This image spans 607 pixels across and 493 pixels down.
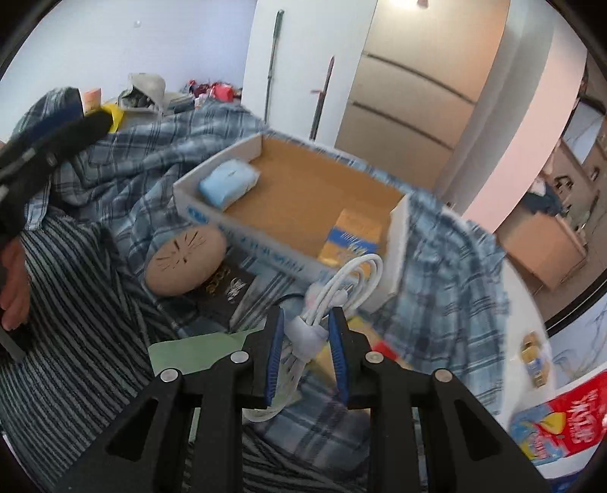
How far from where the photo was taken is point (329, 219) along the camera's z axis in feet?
0.937

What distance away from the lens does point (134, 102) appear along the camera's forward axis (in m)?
0.332

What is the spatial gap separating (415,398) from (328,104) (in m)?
1.657

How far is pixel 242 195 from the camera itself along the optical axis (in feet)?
0.919

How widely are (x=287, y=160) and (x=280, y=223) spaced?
0.130 metres

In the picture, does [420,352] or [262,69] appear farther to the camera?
[262,69]

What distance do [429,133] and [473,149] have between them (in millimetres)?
623

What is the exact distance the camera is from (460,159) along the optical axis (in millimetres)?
1198

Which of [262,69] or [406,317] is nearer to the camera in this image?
[406,317]

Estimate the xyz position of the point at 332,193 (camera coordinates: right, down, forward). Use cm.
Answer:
(4.2, -8.5, 32.1)

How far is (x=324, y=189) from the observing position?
0.322m

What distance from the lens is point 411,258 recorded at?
0.276m

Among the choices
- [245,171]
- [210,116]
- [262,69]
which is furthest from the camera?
[262,69]

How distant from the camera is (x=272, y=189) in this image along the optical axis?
300 mm

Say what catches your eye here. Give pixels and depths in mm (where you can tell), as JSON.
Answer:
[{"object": "light blue tissue pack", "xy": [228, 182], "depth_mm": 244}, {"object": "red-yellow bag", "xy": [562, 417]}, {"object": "small box", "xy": [535, 353]}, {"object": "striped grey cloth", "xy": [76, 322]}, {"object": "blue plaid cloth", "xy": [125, 182], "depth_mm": 237}, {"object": "coiled white cable", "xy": [339, 291]}]

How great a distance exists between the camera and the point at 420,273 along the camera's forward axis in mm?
261

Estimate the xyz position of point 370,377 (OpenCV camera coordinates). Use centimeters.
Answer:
(2.4, 4.4, 7.1)

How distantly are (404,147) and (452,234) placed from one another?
2.562 feet
